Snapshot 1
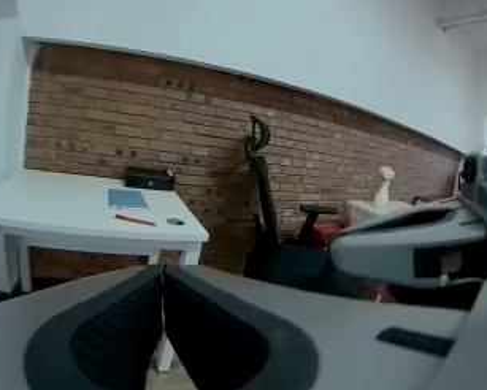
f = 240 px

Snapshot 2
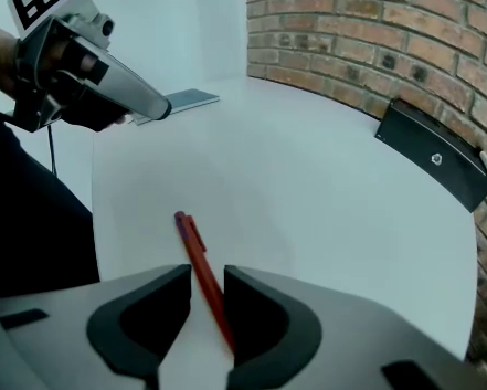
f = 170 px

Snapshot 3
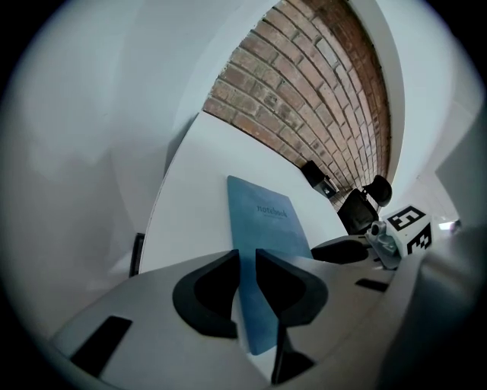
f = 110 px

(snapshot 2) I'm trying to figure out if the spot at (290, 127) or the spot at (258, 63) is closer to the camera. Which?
The spot at (290, 127) is nearer the lens.

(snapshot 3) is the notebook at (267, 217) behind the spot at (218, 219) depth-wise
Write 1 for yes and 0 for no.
1

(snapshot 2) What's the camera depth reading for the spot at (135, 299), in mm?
Looks like 55mm.

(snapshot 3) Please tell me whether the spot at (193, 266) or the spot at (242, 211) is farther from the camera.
The spot at (242, 211) lies farther out.

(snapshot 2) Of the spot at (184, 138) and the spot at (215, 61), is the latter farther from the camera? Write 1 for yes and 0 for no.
1

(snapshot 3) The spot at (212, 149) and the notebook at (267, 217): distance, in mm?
About 164mm.

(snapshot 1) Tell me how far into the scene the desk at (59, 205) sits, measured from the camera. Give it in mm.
Somewhere near 672mm.

